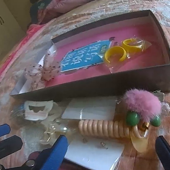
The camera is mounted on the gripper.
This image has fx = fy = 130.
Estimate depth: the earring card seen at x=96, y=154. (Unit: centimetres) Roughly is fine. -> The camera is 11 cm from the earring card seen at x=96, y=154.
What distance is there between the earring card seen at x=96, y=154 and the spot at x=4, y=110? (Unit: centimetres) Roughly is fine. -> About 31 cm.
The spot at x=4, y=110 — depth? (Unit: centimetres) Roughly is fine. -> It's 31 cm away.
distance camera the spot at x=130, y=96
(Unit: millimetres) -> Maybe 109 mm.
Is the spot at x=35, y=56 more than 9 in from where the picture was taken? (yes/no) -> yes
